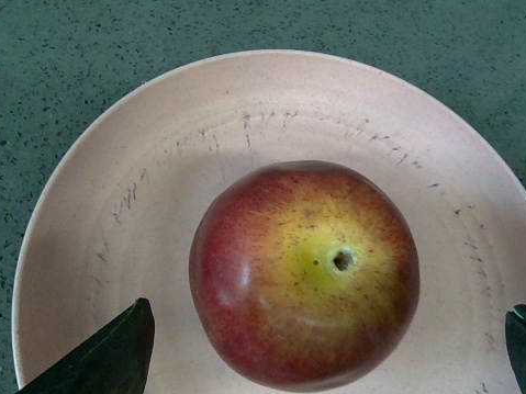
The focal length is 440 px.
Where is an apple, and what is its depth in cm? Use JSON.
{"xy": [304, 282], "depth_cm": 12.1}
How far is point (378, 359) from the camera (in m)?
0.128
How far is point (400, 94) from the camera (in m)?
0.226
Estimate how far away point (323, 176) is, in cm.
13.5
